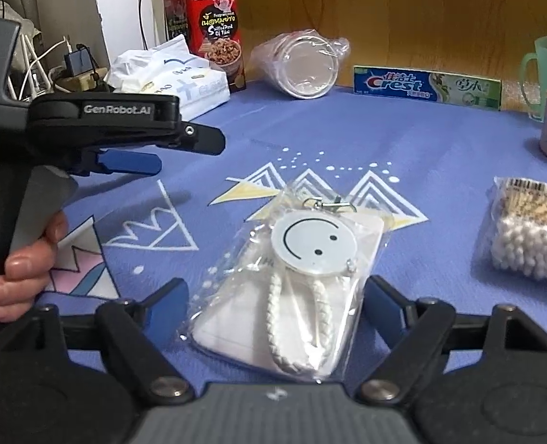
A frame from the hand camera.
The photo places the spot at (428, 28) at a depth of 40.8 centimetres.
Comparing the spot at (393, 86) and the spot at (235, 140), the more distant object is the spot at (393, 86).
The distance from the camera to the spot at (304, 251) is 13.3 centimetres.
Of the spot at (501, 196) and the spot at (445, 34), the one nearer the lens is the spot at (501, 196).
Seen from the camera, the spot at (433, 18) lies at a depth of 39.5 centimetres.
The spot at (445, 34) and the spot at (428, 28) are 2.6 centimetres apart.
